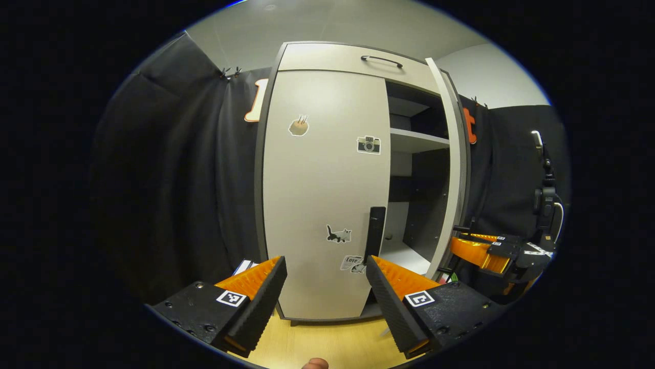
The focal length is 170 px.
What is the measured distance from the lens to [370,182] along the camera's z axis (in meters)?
0.305

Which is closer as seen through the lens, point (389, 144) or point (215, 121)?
point (389, 144)

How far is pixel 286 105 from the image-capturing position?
0.904ft

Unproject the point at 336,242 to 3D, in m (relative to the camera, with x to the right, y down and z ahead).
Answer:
(0.019, 0.128, 0.315)

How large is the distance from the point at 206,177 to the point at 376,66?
2.632ft

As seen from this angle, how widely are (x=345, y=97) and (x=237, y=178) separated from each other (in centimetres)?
63.2

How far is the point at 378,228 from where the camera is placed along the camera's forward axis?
279 millimetres

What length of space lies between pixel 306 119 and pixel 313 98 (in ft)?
0.183

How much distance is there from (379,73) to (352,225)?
1.316ft

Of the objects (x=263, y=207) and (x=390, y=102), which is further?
(x=390, y=102)

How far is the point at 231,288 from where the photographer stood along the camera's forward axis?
7.3 centimetres

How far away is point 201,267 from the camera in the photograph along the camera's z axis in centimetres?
51.4

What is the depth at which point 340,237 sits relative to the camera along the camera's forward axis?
0.314 m

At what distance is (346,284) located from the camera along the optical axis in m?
0.336

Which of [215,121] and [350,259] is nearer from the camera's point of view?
[350,259]

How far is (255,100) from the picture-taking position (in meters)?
0.641

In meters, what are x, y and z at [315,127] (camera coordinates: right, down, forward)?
(-0.023, -0.126, 0.285)

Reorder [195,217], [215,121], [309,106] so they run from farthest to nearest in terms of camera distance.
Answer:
[215,121], [195,217], [309,106]

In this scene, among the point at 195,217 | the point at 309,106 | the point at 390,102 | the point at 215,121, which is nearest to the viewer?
the point at 309,106

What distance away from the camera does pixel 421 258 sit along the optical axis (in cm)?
47.7

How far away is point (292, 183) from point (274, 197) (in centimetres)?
4.7

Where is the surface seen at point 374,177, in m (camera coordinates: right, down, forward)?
(0.090, -0.021, 0.305)

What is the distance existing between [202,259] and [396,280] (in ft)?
2.751
